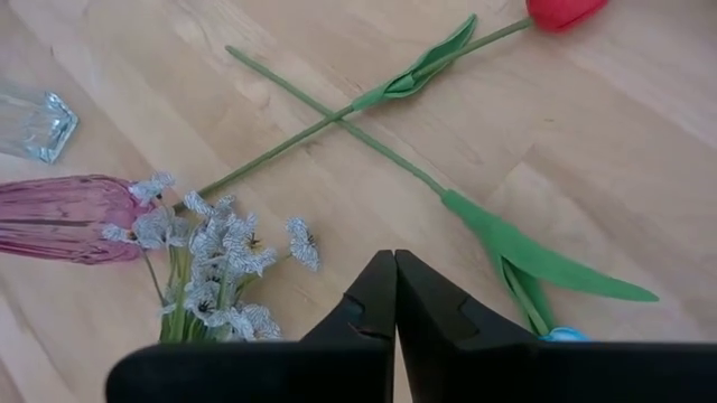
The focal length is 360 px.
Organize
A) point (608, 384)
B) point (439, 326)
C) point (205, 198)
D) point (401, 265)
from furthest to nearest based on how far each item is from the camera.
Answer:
1. point (205, 198)
2. point (401, 265)
3. point (439, 326)
4. point (608, 384)

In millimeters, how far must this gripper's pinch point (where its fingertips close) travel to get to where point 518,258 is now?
107

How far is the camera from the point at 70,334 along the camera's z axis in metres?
0.30

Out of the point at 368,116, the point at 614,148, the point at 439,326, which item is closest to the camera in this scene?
the point at 439,326

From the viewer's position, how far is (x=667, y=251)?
0.598 feet

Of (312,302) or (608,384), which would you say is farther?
(312,302)

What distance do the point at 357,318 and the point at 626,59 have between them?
216 mm

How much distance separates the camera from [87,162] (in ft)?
1.01

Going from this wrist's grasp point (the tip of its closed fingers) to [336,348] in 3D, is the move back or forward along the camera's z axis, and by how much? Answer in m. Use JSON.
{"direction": "back", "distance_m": 0.074}

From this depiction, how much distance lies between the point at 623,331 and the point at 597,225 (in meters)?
0.06

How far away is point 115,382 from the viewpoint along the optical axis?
0.04 m

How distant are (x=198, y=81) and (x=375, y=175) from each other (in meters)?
0.16

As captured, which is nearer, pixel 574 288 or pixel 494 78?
pixel 574 288

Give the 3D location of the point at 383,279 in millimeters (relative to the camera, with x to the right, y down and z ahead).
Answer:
(6, 18, 84)

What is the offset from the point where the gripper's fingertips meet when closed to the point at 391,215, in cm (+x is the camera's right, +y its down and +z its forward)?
(0.9, -1.1, 11.7)

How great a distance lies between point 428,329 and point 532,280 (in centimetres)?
15.0

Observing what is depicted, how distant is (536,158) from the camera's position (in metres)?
0.20

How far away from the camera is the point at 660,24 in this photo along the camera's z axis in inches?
7.44

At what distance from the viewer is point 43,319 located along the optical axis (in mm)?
312

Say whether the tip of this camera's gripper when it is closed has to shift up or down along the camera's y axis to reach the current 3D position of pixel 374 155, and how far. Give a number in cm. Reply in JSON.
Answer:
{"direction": "up", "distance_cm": 5.0}

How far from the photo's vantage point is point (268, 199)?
25.3 cm

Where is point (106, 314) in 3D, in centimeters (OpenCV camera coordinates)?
(-20.6, 9.0, 29.1)

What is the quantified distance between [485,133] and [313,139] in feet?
0.36

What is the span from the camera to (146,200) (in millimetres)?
251

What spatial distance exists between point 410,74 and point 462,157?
0.06 m

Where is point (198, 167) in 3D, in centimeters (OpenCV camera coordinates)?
(-12.2, -2.8, 27.3)

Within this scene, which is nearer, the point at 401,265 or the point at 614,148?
the point at 401,265
